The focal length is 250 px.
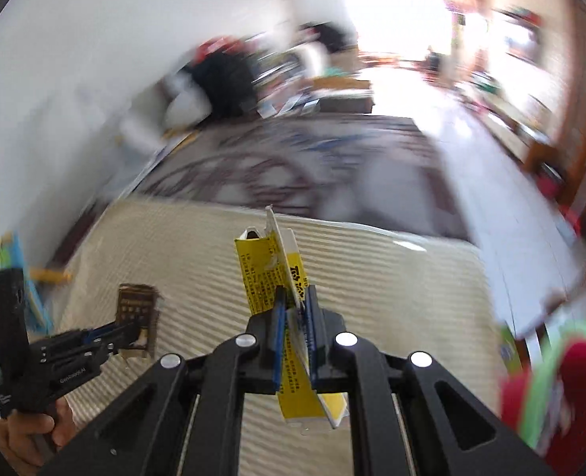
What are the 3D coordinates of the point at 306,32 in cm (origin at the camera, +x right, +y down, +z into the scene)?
(16.5, -260.4, 229.8)

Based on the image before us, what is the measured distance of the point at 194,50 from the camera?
2.734ft

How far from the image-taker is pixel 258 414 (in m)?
0.190

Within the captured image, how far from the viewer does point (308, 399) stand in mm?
104

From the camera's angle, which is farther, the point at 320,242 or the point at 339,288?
the point at 320,242

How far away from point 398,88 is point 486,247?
10.638 ft

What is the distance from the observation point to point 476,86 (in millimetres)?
2177

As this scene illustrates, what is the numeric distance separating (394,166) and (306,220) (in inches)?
8.56

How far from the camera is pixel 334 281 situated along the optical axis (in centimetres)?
28.2

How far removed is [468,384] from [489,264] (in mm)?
1236

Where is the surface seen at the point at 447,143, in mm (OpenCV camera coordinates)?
(1476, -889, 1878)

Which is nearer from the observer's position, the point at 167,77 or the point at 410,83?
the point at 167,77

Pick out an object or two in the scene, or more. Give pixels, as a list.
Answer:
- crushed yellow carton (261, 273)

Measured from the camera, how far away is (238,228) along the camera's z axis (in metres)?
0.366

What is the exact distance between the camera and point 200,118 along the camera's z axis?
28.65 inches

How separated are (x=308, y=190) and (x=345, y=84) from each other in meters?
1.811

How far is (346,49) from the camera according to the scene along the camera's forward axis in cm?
245.9

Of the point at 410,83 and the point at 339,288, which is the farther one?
the point at 410,83
